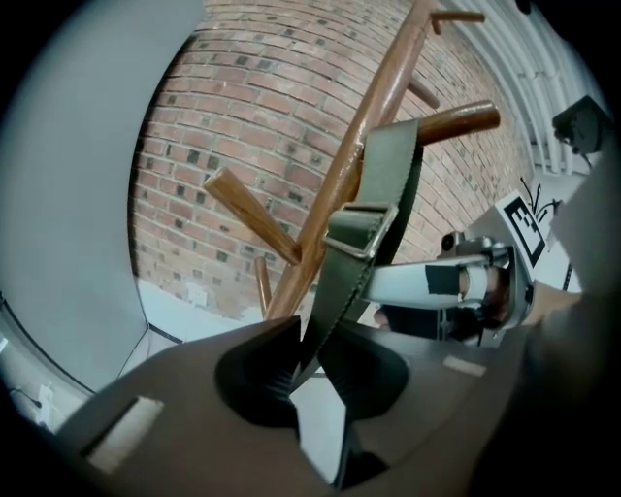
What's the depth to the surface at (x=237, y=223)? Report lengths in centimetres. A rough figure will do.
44 centimetres
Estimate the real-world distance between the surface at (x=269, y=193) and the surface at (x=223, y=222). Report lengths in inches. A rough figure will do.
7 inches
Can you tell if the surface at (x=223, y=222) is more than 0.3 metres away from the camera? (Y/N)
Y
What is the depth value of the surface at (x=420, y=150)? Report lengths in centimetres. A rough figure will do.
9 centimetres
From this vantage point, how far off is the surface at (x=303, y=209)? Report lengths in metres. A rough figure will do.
0.45 metres
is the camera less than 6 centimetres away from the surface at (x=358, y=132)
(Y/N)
N
